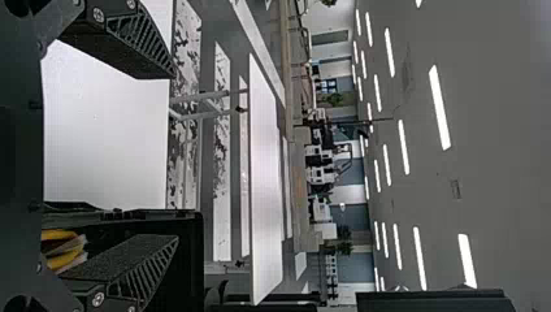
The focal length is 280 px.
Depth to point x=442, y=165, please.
13.8 feet.
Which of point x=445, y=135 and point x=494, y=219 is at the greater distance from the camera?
I think point x=445, y=135.
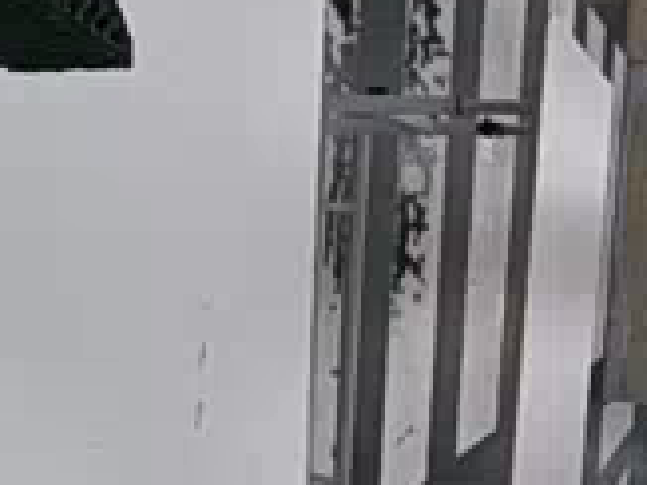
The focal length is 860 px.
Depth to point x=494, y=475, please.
12.4 feet.
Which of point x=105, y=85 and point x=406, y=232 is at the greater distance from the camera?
I think point x=406, y=232.
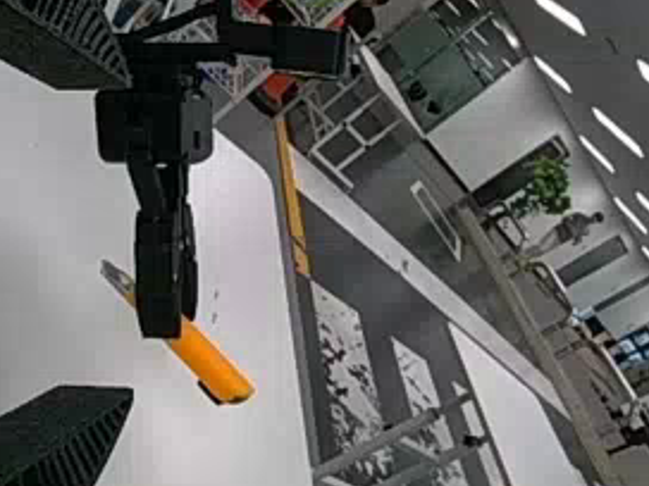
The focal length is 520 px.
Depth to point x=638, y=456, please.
17.7 feet.
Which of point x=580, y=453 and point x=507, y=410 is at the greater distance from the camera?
I think point x=580, y=453.
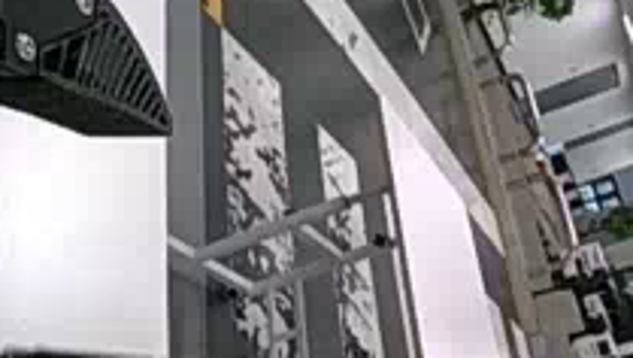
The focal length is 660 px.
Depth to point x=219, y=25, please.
8.5 feet.
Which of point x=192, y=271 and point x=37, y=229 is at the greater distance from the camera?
I think point x=192, y=271.
